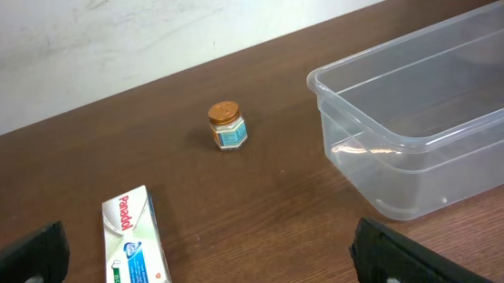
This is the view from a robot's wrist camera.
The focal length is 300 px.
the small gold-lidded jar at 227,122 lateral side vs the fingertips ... right
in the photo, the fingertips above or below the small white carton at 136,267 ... above
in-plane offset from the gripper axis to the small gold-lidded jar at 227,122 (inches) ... right: 0.7 and down: 3.0
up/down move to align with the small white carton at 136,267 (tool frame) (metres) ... down: 0.140
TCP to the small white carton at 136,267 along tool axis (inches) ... 4.0
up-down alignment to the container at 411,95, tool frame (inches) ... down: 1.4
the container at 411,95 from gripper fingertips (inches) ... 13.0
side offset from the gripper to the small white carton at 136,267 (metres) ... left: 0.064
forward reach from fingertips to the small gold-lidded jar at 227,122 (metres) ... 0.258
